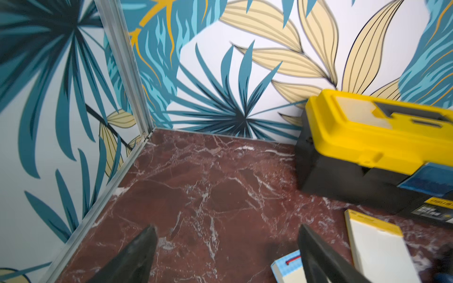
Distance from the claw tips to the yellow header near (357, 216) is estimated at 36.5 cm.
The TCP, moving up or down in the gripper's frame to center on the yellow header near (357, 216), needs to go 18.7 cm down.
